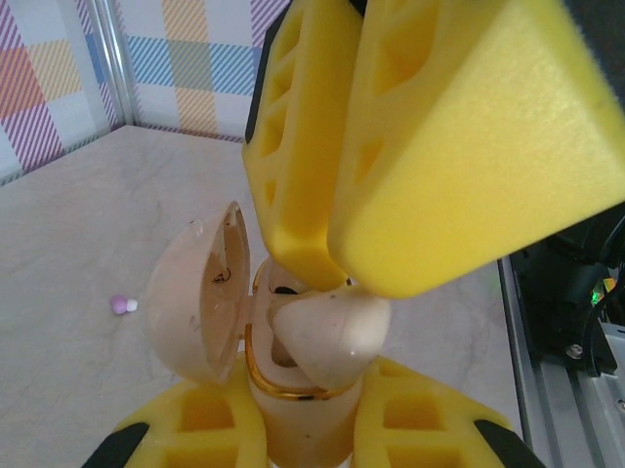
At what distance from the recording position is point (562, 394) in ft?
1.055

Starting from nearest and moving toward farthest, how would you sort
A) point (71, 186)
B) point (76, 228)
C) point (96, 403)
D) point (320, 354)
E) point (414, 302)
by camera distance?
point (320, 354) → point (96, 403) → point (414, 302) → point (76, 228) → point (71, 186)

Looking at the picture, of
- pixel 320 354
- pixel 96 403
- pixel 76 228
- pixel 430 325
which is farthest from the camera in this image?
pixel 76 228

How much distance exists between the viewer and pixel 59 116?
682mm

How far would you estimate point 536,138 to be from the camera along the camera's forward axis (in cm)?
4.3

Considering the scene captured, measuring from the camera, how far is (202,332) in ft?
0.220

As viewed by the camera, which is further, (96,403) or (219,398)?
(96,403)

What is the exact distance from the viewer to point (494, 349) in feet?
1.172

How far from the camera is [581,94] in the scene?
0.133 ft

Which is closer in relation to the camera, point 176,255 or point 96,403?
point 176,255

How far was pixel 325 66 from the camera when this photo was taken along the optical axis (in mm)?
73

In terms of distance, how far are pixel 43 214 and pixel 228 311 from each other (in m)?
0.555

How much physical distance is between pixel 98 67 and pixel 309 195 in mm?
855

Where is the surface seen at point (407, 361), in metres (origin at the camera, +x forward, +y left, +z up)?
(0.344, -0.091, -0.113)

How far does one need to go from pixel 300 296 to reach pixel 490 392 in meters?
0.316

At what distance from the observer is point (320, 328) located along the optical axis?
0.215 ft

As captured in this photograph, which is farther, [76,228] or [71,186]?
[71,186]

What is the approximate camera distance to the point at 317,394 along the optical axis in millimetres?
69

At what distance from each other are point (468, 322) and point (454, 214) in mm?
376

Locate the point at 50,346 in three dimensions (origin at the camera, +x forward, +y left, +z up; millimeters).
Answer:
(341, 231, -100)

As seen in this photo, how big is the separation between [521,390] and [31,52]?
816 millimetres

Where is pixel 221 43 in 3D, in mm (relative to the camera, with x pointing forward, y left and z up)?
(700, 158, 353)
